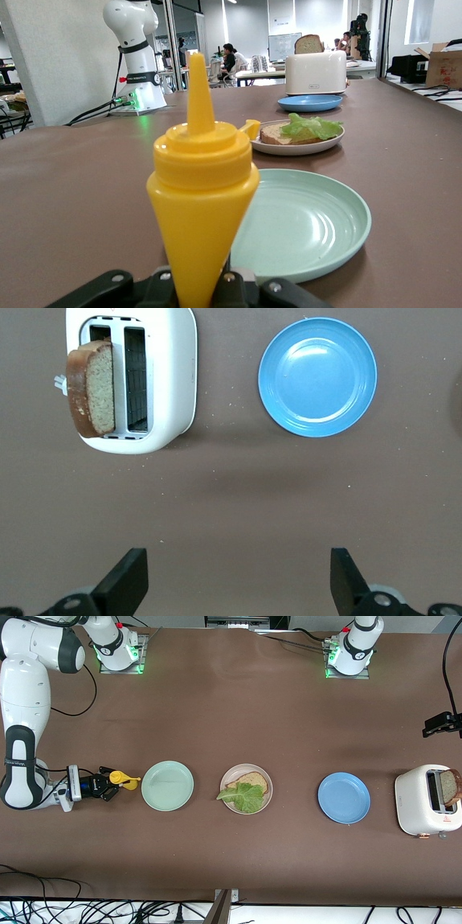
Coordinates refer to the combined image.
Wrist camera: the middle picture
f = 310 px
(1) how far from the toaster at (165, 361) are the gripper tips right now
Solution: about 0.286 m
